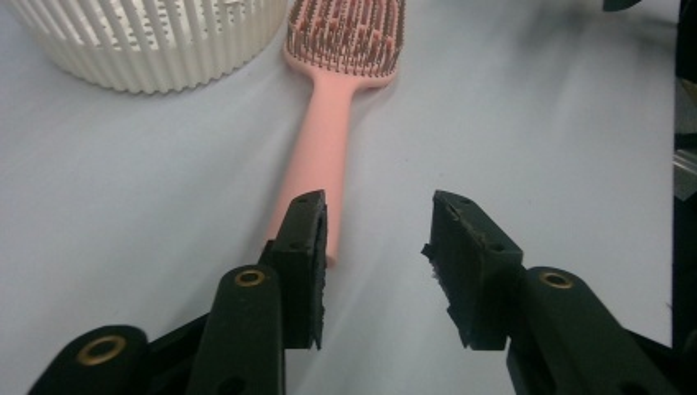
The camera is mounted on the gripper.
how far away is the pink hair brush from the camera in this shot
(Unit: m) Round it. 0.21 m
